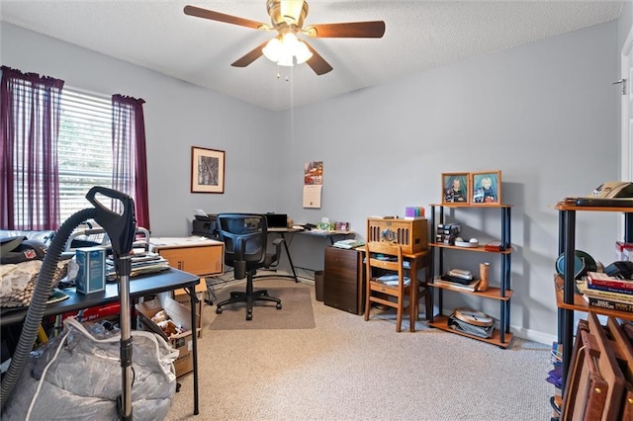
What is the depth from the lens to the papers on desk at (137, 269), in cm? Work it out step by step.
Edges: (106, 273), (168, 261)
True size across the line of sight: about 35.8 cm
Size in pixels = sqrt((168 - 106)^2 + (273 - 261)^2) = 63 px
Focal length: about 290 px
Depth = focal length * true size / size in pixels = 290 * 35.8 / 63 = 164.8 cm
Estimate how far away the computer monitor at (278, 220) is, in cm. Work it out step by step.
Edges: (266, 218), (287, 218)
True size across the line of sight: about 30.0 cm
Size in pixels = 287 - 266 = 21 px
Depth = focal length * true size / size in pixels = 290 * 30.0 / 21 = 414.3 cm
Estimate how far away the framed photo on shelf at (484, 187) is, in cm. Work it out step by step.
Edges: (487, 171), (487, 204)
True size across the line of sight: about 29.1 cm
Size in pixels = 204 - 171 = 33 px
Depth = focal length * true size / size in pixels = 290 * 29.1 / 33 = 255.7 cm
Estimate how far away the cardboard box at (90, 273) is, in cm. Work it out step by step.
Edges: (90, 247), (90, 294)
True size across the line of sight: about 20.6 cm
Size in pixels = 294 - 247 = 47 px
Depth = focal length * true size / size in pixels = 290 * 20.6 / 47 = 127.1 cm
